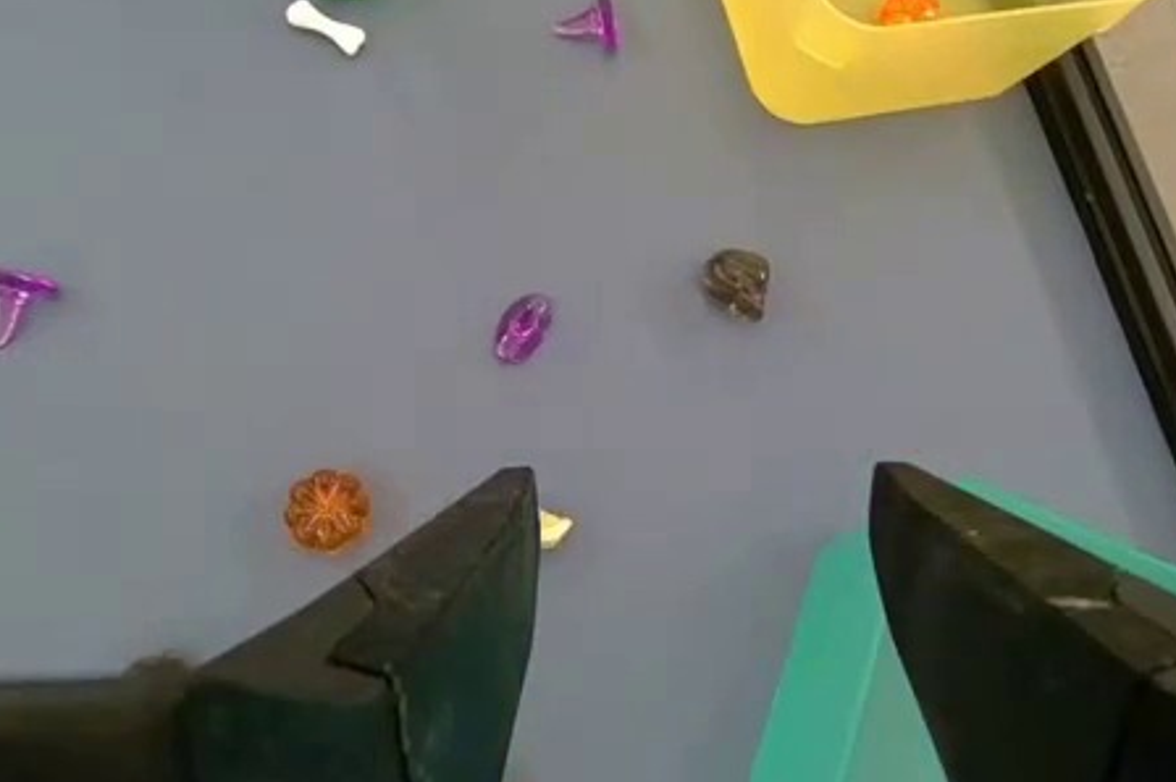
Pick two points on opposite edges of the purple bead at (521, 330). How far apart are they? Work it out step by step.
True size ~ 2.4 cm
Edges: (507, 363), (537, 295)
Apparent size = sqrt((537 - 507)**2 + (363 - 295)**2) = 74 px
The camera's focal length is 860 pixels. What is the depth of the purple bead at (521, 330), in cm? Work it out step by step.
Depth = focal length * true size / apparent size = 860 * 2.4 / 74 = 27.9 cm
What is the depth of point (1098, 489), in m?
0.295
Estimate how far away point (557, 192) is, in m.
0.285
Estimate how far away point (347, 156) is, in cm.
27.5
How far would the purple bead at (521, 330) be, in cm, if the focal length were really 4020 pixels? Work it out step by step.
Depth = focal length * true size / apparent size = 4020 * 2.4 / 74 = 130.4 cm
